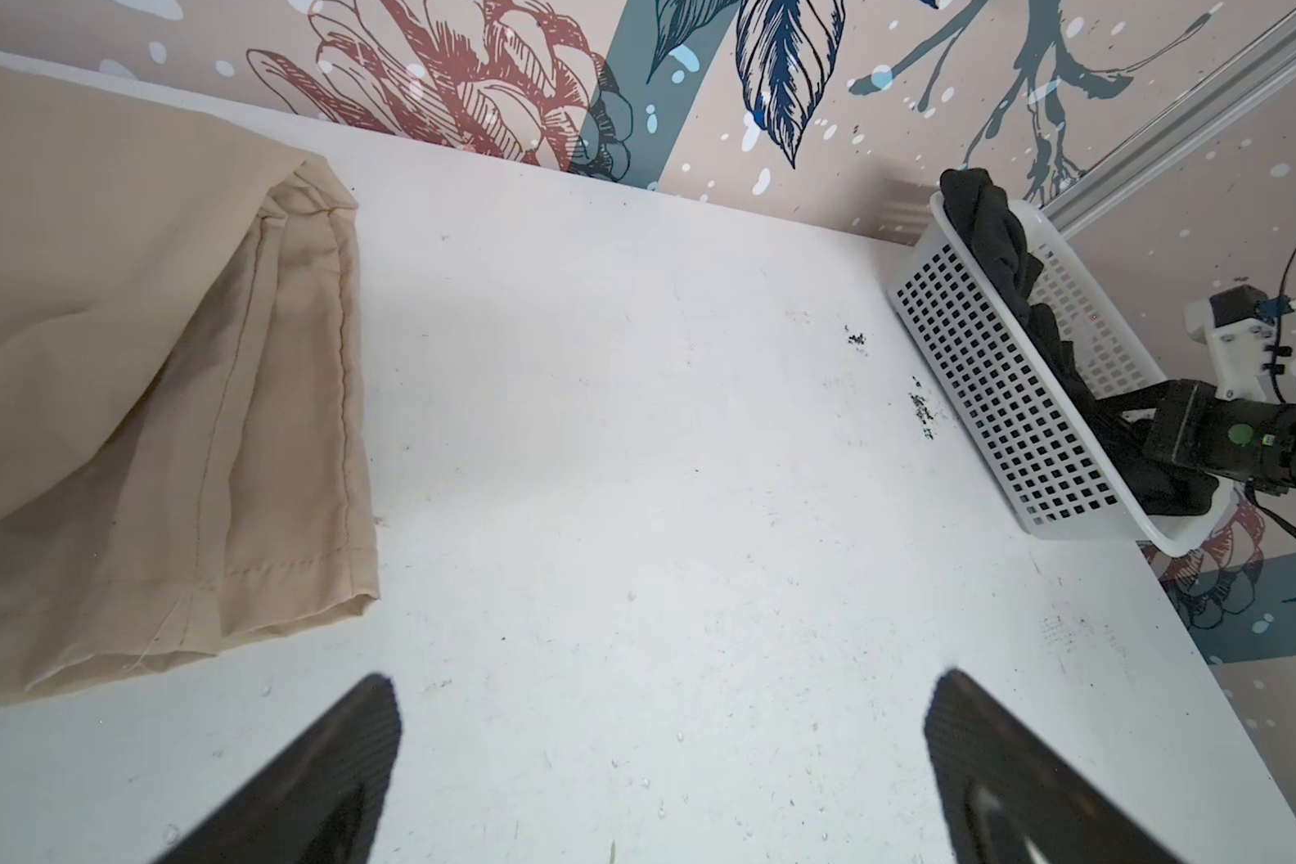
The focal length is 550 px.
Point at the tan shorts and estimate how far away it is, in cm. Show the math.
Position in the image: (92, 371)
Edge pixels: (129, 96), (129, 677)
Size in the image = 677 - 96 = 581 px
Physical size ~ 23.6 cm
Depth = focal length * physical size / size in the image = 550 * 23.6 / 581 = 22.3 cm
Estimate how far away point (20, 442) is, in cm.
19.3
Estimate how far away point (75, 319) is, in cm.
21.0
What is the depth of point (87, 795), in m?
0.189
